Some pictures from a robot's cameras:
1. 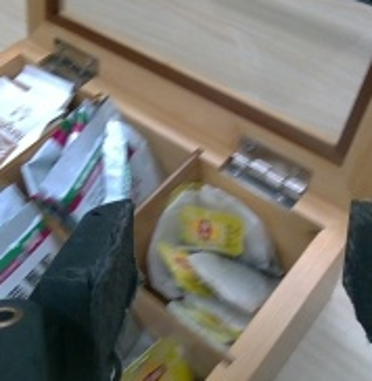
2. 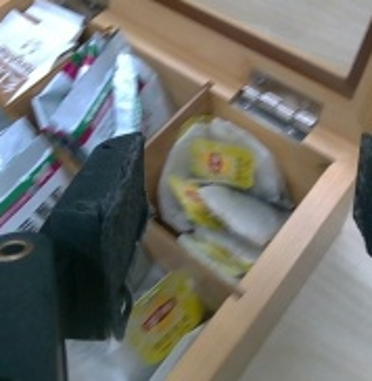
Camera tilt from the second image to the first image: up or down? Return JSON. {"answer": "up"}
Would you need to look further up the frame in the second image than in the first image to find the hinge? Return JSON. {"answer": "yes"}
